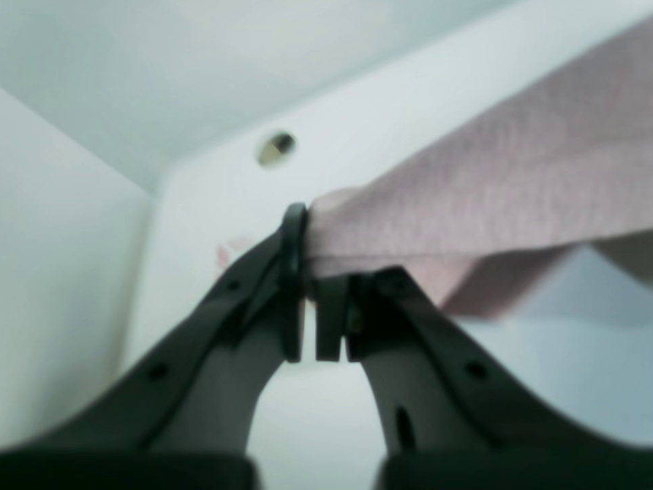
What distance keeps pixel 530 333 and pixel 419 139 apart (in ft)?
0.79

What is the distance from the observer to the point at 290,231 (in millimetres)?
99

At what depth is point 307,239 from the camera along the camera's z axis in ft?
0.33

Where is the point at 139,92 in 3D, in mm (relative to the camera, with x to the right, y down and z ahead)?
(-275, -225, 540)

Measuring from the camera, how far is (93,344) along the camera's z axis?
56.7 centimetres

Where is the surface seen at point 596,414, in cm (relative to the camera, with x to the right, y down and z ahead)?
(17.9, 11.2, 24.3)

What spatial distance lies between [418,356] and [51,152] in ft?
2.27

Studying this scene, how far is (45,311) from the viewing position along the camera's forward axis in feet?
1.72

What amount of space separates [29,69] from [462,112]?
57.7cm

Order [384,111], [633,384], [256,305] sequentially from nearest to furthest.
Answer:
[256,305] → [633,384] → [384,111]

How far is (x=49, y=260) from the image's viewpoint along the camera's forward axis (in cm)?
54.3

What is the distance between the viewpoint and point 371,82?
513 mm

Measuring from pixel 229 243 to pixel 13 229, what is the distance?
1.027 ft

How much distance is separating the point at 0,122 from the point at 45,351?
13.16 inches

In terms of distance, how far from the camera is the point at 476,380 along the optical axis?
6.1 cm

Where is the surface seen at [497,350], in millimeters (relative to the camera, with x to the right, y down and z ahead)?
(133, 82, 288)

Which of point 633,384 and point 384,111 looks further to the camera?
point 384,111

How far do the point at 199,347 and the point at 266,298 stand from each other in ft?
0.07

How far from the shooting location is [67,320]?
1.788 ft

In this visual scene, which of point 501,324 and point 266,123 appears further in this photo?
point 266,123

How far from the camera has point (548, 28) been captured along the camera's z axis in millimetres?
414

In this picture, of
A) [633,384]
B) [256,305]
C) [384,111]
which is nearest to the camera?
[256,305]

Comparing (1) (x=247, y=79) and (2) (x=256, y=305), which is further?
(1) (x=247, y=79)
